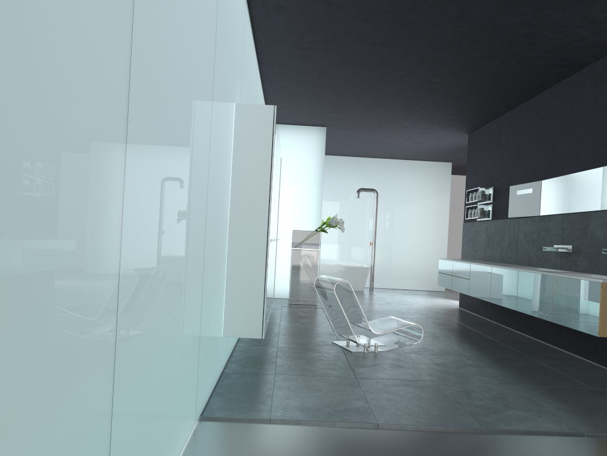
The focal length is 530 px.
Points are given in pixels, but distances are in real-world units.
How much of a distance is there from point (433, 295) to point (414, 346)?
292 inches

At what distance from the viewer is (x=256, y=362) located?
5.57 metres

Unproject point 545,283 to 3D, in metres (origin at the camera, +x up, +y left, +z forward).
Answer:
(-0.66, -2.86, 6.25)

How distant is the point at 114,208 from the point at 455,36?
556 centimetres

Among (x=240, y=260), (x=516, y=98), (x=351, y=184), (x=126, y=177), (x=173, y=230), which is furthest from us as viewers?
(x=351, y=184)

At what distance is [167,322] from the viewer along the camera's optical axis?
262 cm

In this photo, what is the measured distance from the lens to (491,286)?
791 cm

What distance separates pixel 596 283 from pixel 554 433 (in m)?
1.94

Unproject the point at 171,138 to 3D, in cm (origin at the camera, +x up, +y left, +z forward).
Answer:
(42, 62, 251)

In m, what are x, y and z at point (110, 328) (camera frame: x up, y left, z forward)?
(-0.34, 0.64, 1.76)

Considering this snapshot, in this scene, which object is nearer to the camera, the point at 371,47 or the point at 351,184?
the point at 371,47

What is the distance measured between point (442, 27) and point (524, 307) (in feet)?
11.8

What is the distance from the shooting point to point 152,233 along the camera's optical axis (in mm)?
2259

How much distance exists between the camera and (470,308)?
10.8m

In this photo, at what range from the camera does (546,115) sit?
26.5ft

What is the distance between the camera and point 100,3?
155 centimetres

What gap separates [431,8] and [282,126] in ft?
20.5

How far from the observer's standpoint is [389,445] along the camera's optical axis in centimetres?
351

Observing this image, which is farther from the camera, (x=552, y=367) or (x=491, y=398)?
(x=552, y=367)

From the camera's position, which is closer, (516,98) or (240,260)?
(240,260)

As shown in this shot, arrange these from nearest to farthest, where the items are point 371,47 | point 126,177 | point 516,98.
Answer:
point 126,177 → point 371,47 → point 516,98

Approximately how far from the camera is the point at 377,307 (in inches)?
426

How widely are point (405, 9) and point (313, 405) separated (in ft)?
13.4
